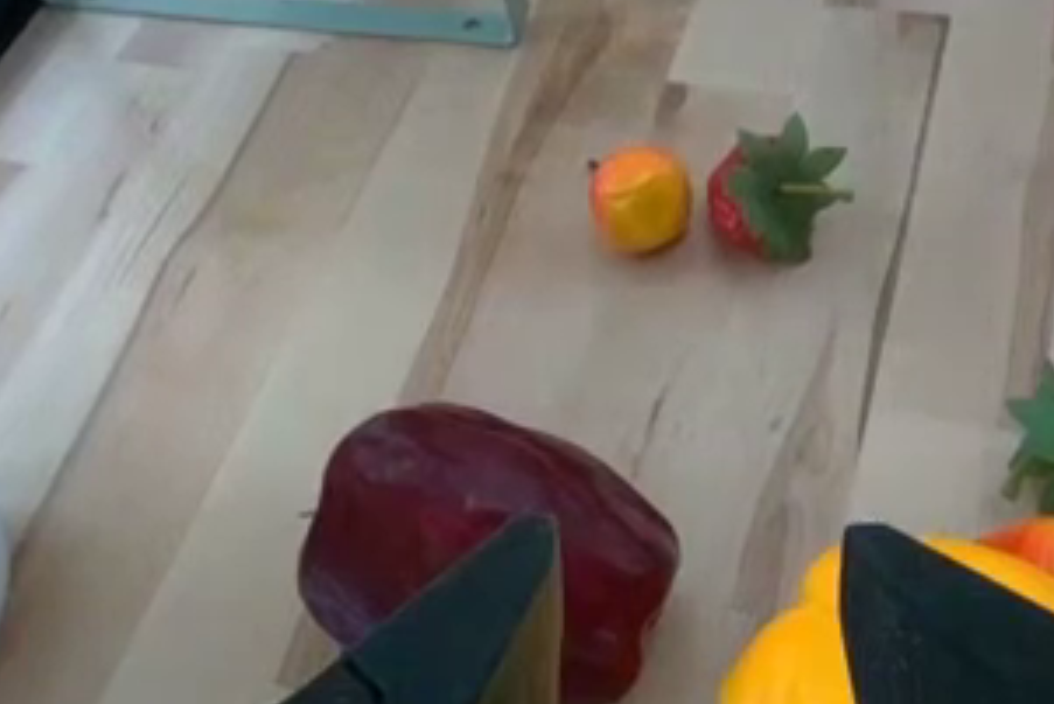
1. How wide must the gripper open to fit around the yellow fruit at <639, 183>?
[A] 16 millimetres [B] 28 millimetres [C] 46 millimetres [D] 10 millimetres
B
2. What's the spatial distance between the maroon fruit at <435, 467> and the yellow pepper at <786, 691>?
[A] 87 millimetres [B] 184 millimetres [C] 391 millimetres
A
